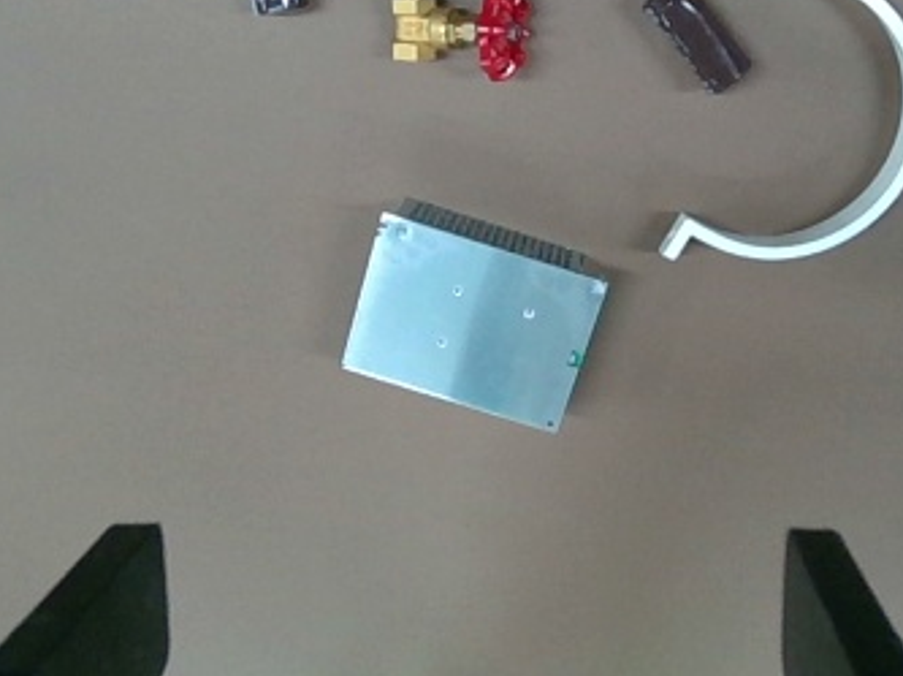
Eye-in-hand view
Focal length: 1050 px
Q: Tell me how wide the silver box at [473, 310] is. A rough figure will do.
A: Approximately 13 cm.
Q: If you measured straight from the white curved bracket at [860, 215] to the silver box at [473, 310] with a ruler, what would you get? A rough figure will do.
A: Approximately 22 cm.
